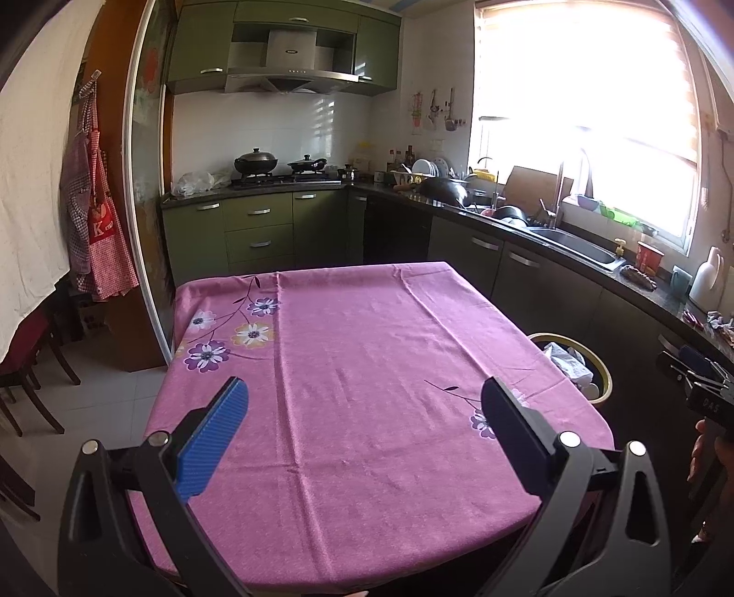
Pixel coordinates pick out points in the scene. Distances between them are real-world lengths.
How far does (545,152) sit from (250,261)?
193.9 cm

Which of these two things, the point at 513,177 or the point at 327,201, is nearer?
the point at 513,177

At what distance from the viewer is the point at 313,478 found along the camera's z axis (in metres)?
0.23

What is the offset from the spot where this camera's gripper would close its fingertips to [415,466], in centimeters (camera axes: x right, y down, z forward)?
(5.1, 12.9, 11.3)

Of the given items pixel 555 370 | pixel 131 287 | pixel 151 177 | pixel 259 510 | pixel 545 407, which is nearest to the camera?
pixel 259 510

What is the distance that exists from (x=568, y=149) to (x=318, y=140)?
1855mm

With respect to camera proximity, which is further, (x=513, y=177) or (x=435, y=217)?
(x=513, y=177)

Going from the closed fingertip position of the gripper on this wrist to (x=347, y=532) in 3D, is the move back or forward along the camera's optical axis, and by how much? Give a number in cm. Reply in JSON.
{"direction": "forward", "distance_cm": 4.9}

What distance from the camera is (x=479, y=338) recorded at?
0.44 meters

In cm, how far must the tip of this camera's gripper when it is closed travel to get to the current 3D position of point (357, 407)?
20.2

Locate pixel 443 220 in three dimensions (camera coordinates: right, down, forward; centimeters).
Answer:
(34.6, -35.3, 115.4)

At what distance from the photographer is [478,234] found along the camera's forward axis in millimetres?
1004

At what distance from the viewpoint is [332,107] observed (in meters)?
1.96

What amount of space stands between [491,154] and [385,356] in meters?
1.63

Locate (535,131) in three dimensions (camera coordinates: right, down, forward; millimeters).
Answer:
(956, -950, 1142)

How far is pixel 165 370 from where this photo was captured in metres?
1.21

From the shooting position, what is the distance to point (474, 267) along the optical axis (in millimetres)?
1064

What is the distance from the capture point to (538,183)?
114.7cm

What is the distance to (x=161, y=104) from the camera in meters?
1.10

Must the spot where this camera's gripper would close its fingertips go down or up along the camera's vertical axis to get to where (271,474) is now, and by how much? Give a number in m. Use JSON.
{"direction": "down", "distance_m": 0.131}

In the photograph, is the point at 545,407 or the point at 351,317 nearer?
the point at 545,407

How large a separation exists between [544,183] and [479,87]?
0.82 m

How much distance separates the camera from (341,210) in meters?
1.93

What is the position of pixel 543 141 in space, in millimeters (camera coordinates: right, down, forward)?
(981, -877, 1125)

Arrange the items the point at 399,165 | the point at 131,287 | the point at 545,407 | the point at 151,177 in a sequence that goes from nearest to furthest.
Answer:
1. the point at 545,407
2. the point at 131,287
3. the point at 151,177
4. the point at 399,165

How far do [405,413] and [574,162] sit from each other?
146.5 centimetres

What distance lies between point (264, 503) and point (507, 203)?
156.6cm
